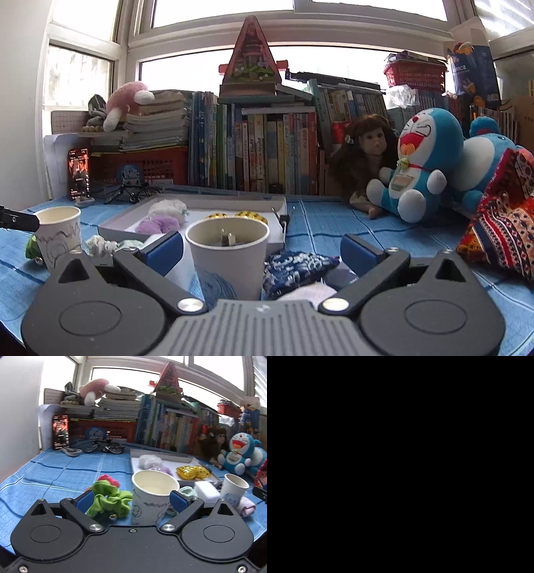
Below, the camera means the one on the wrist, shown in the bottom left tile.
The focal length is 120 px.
Q1. What's the depth to point x=160, y=415?
A1. roughly 24.5 inches

Q2. Camera distance of the mint sock at x=186, y=491?
A2. roughly 9.6 inches

Q3. How far is the model bicycle at x=103, y=447 from where the picture was taken?
A3. roughly 21.3 inches

Q4. Distance from camera to the red basket at x=103, y=431 minus distance to the white sponge at x=206, y=490: what is it?
A4. roughly 13.5 inches

Q5. i need the depth for the white pom at x=149, y=460
A5. roughly 15.8 inches

Q6. The phone at x=60, y=432 closer than the pink scrunchie at x=109, y=480? True or false?
A6. false

Q7. Where along the depth axis is point x=232, y=429, counting from the camera?
A7. roughly 24.8 inches

Q8. Tell me how far into the scene the green scrunchie at x=108, y=500 sits, measured from the camera.
A8. roughly 7.8 inches

